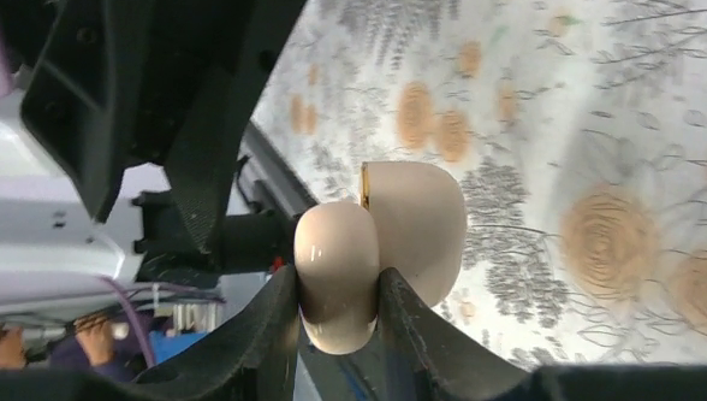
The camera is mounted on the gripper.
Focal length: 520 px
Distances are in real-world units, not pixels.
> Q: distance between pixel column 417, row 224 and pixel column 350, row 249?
Approximately 23 mm
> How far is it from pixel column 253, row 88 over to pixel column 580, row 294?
Approximately 149 mm
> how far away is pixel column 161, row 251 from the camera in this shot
Approximately 455 mm
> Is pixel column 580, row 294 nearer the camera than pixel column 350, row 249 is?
No
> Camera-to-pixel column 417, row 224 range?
Approximately 141 mm
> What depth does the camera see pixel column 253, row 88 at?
Approximately 196 mm
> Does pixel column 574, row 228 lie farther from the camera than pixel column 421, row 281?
Yes
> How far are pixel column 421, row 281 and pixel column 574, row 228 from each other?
Approximately 91 mm
